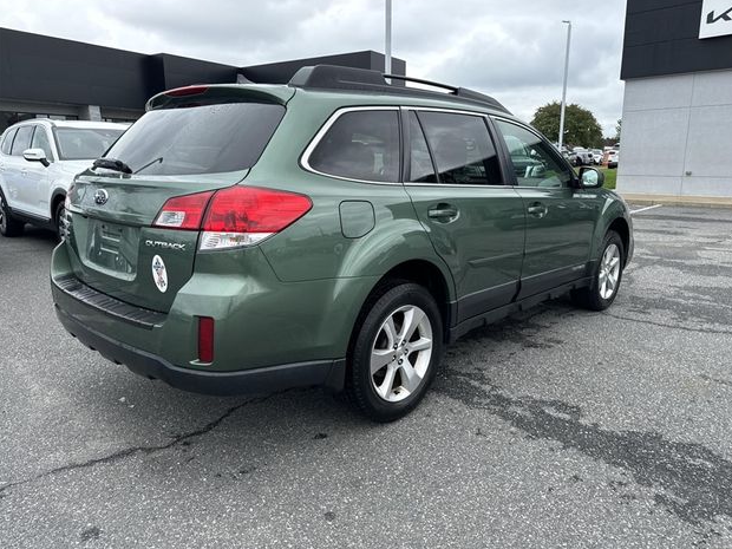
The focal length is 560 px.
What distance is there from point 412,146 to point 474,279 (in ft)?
2.92

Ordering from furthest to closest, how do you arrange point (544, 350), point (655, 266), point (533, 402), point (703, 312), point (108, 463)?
point (655, 266) → point (703, 312) → point (544, 350) → point (533, 402) → point (108, 463)

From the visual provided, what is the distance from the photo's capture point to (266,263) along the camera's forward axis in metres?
2.35

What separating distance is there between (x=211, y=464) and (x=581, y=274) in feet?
11.1

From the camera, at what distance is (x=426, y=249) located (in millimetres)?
3003

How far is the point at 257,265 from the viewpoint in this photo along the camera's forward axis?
234 centimetres

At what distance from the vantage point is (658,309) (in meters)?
5.31

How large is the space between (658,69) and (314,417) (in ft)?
57.4

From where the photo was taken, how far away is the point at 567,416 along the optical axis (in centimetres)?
315

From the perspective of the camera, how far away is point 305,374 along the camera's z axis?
2576 millimetres

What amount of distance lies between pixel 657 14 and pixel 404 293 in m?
17.2

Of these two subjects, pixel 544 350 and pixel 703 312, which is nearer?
pixel 544 350

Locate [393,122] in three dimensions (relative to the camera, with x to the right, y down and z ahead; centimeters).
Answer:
(15, -84, 309)

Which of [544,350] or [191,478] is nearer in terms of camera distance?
[191,478]

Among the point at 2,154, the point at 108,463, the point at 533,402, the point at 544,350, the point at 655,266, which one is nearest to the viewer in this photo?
the point at 108,463

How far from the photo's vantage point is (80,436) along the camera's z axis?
2.95 m

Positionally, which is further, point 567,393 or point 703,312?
point 703,312

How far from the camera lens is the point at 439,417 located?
3.14 meters

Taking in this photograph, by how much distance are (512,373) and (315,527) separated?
1.94 m

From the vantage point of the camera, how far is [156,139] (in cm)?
301

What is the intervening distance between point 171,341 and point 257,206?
679 millimetres

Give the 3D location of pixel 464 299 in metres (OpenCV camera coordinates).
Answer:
(0.60, 0.15, 3.39)

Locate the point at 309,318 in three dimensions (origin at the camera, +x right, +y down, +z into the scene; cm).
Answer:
(-25, 20, 252)
